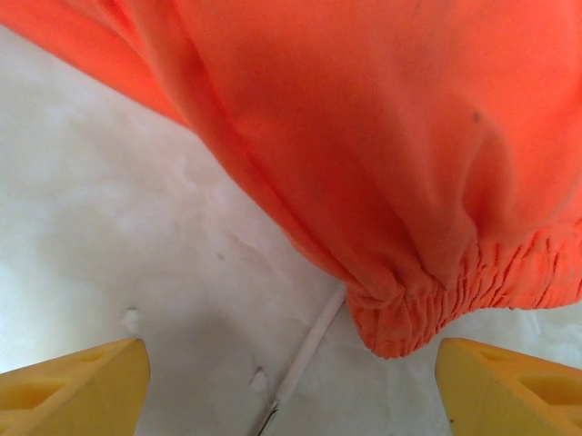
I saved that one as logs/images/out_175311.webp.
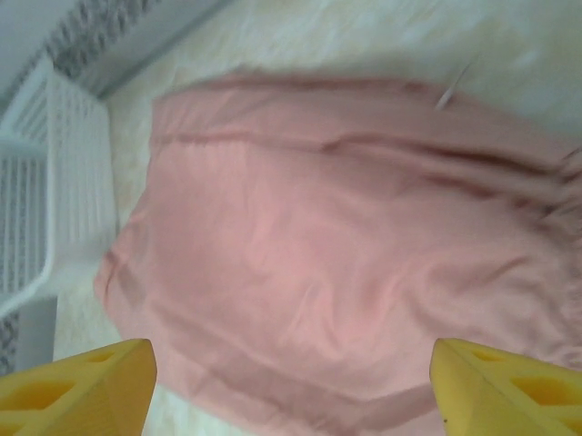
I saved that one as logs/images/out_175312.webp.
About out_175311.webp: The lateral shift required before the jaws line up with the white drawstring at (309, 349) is 0.7 cm to the right.
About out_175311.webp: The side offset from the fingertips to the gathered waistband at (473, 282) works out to 7.2 cm to the right.
